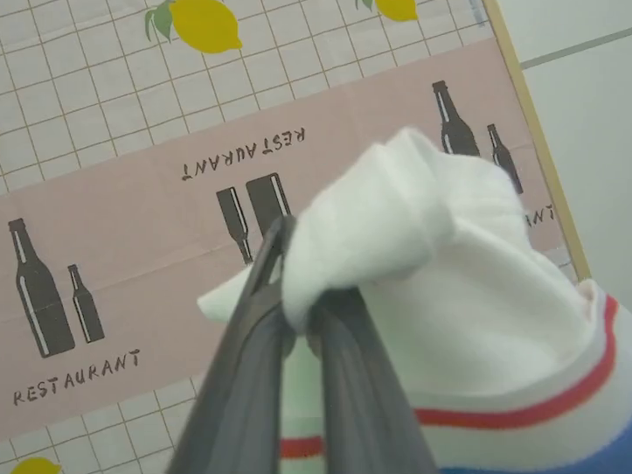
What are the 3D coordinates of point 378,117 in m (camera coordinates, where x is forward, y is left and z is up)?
(0.590, -0.084, 0.165)

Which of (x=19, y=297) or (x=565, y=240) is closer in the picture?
(x=19, y=297)

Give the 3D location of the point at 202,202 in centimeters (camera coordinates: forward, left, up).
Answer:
(56.4, 15.3, 4.6)

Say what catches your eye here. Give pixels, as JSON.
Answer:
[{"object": "garment", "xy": [476, 310]}]

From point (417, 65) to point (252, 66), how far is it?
0.754ft

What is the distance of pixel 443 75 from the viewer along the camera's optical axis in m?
0.598

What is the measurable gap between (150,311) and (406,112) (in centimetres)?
43.9

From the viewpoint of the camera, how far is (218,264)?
1.874 feet

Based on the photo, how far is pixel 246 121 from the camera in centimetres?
56.6

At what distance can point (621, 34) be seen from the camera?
84.0 cm

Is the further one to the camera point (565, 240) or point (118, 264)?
point (565, 240)

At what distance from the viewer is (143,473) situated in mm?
570

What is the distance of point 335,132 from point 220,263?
9.30 inches

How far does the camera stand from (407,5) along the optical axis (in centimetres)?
58.5

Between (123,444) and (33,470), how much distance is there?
0.408ft

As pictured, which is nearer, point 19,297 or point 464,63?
point 19,297

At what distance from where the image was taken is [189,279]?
0.567 m

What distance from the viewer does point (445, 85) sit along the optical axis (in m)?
0.600
